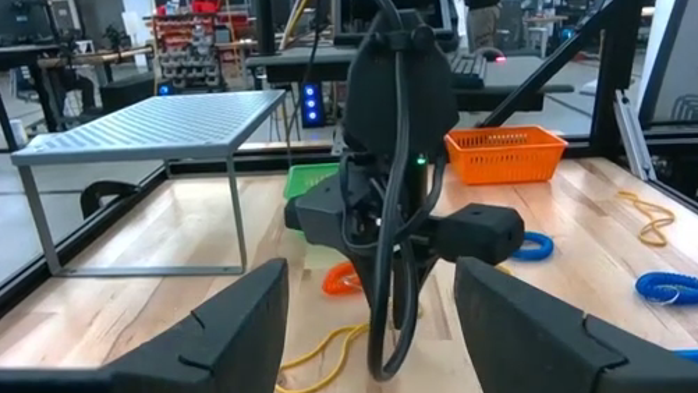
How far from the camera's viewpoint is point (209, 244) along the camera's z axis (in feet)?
1.680

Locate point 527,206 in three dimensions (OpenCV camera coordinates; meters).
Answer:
(0.220, 0.013, 0.564)

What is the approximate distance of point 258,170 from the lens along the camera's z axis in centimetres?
75.9

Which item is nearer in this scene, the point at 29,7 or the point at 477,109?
the point at 477,109

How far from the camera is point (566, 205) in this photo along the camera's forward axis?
1.849 feet

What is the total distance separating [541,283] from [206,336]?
399mm

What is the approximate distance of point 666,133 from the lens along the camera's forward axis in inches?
29.37

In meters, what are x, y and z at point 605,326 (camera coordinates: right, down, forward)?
(0.040, 0.021, 0.072)

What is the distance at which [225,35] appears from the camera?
13.216ft

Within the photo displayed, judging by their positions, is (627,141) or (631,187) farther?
(627,141)

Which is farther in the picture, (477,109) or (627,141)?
(477,109)

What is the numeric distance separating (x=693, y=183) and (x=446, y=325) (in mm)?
605

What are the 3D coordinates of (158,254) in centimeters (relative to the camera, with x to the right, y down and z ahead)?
(-21.4, 6.5, 49.7)

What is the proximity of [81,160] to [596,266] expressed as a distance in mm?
495

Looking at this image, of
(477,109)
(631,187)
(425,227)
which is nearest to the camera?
(425,227)

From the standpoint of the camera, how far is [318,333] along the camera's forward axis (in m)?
0.358

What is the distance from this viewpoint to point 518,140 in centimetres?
69.1

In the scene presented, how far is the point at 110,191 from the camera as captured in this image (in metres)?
0.621

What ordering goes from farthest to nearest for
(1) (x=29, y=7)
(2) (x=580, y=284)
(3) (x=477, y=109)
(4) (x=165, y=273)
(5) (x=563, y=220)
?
1. (1) (x=29, y=7)
2. (3) (x=477, y=109)
3. (5) (x=563, y=220)
4. (4) (x=165, y=273)
5. (2) (x=580, y=284)

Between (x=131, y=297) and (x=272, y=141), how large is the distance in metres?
0.490

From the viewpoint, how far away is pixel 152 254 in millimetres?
497

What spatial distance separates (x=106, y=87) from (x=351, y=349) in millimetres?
3923

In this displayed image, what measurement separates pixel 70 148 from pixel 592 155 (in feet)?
2.375
